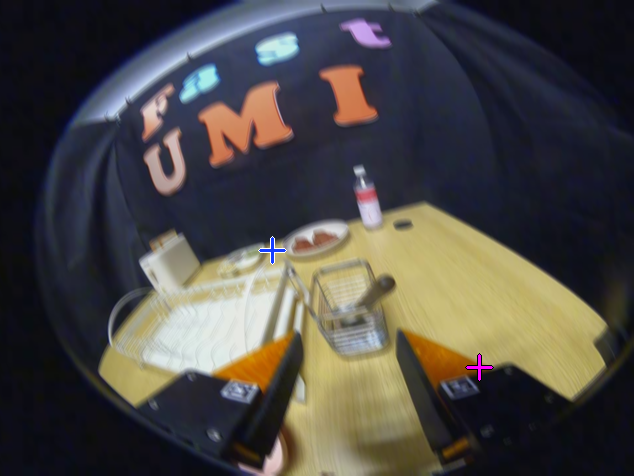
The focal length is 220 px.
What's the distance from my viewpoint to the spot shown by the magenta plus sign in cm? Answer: about 6.4 centimeters
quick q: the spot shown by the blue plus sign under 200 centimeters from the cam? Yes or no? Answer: yes
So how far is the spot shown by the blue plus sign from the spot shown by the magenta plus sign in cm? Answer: about 68.9 centimeters
